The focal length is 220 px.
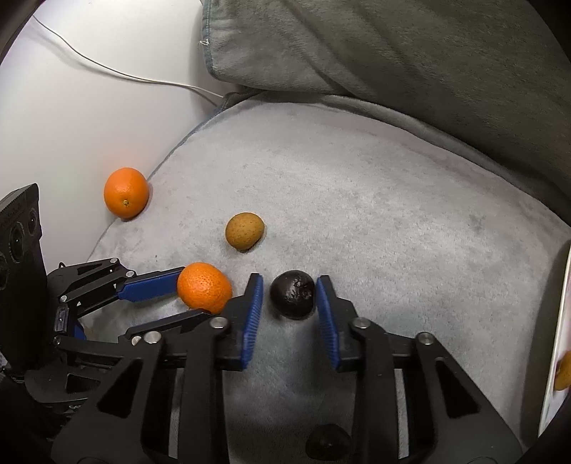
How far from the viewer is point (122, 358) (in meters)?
0.049

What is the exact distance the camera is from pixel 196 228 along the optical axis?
0.593 ft

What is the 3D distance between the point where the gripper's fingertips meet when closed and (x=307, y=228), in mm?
41

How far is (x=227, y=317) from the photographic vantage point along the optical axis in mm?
83

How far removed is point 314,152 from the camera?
0.184m

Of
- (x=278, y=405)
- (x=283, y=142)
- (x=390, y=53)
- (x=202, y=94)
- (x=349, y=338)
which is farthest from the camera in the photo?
(x=202, y=94)

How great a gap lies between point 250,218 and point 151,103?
9.80 inches

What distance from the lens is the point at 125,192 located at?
0.678 feet

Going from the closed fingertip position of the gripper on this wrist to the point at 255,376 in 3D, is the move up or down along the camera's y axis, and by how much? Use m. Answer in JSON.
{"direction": "down", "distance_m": 0.052}

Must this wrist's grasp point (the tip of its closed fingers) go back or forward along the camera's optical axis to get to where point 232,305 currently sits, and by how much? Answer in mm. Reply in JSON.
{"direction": "back", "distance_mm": 39}

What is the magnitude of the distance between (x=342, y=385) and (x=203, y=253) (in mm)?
136

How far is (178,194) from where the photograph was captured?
0.718 feet

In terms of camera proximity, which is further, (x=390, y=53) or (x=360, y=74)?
(x=360, y=74)

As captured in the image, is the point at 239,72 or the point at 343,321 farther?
the point at 239,72

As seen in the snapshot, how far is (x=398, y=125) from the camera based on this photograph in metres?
0.172

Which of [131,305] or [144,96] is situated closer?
[131,305]

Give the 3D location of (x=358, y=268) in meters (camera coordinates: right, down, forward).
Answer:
(0.042, 0.025, 0.123)

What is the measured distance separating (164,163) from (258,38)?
0.701 ft

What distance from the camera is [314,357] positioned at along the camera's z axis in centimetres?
10.4

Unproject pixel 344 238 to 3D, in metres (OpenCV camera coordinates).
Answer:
(0.036, 0.009, 0.136)

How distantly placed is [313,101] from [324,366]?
0.258 metres

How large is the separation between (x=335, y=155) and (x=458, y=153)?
0.368 ft

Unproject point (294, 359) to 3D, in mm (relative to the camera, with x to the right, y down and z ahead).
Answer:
(4, 75, 106)

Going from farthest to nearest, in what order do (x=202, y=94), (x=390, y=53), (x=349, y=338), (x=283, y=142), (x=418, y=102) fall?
(x=202, y=94) → (x=283, y=142) → (x=418, y=102) → (x=390, y=53) → (x=349, y=338)

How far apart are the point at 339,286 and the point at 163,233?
17.1 centimetres

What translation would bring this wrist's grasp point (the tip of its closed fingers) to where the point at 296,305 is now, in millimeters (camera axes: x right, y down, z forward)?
(4, 5, -20)

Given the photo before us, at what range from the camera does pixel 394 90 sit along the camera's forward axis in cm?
15.1
